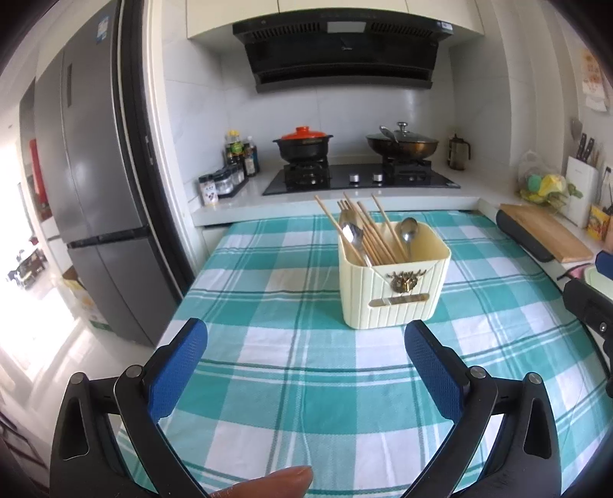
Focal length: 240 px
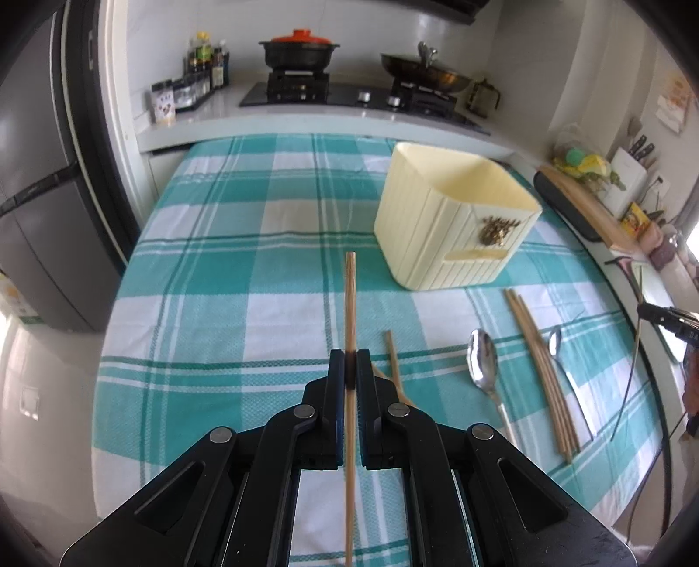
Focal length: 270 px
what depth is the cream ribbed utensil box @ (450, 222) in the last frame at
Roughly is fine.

About 22 cm from the camera.

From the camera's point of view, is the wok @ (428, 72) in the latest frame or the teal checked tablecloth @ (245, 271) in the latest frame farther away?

The farther one is the wok.

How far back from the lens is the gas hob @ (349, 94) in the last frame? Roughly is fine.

About 67 cm from the camera.

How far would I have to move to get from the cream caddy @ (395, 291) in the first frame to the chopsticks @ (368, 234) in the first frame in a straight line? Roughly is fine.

Close to 12 cm.

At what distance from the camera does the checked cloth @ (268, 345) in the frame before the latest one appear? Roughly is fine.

Depth: 35 cm.

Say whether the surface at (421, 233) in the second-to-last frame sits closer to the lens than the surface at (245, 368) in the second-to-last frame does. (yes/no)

no

